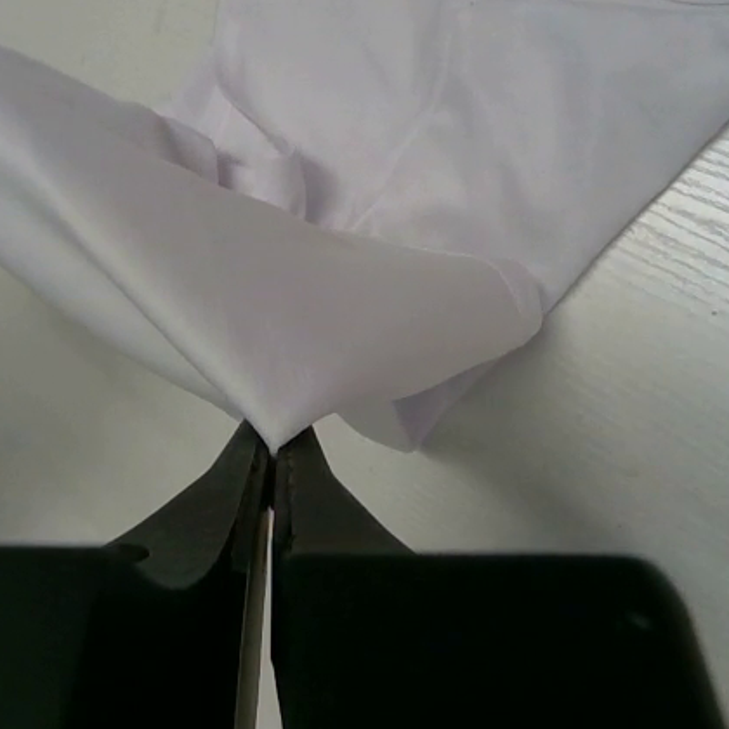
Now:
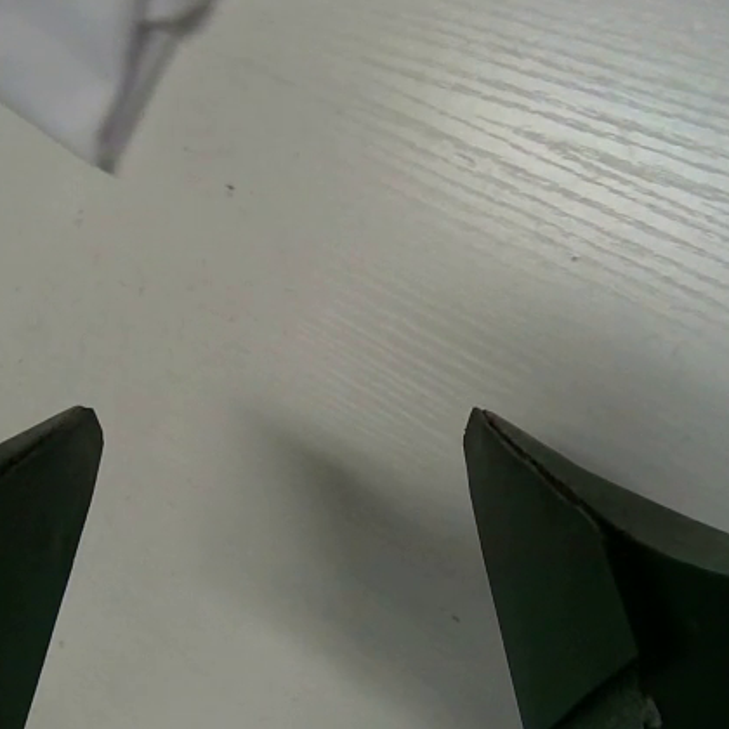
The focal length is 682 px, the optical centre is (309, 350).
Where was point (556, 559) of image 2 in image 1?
on the gripper
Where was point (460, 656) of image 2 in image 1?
hidden
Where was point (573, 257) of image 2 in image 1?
[713, 312]
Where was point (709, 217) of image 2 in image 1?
out of view
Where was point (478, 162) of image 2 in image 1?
[637, 231]
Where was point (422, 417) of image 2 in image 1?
[576, 430]
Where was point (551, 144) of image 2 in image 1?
[700, 221]
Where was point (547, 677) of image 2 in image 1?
on the gripper
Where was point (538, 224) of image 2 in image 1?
[685, 284]
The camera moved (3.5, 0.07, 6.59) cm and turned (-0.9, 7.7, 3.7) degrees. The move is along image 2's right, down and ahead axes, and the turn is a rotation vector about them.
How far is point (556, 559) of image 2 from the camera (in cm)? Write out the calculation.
Same point in image 1: it moves with the camera, so can't triangulate
Depth by eye ≈ 9.7 cm
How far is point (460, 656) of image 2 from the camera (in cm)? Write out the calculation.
Same point in image 1: hidden, so can't triangulate
Depth by eye ≈ 21.9 cm
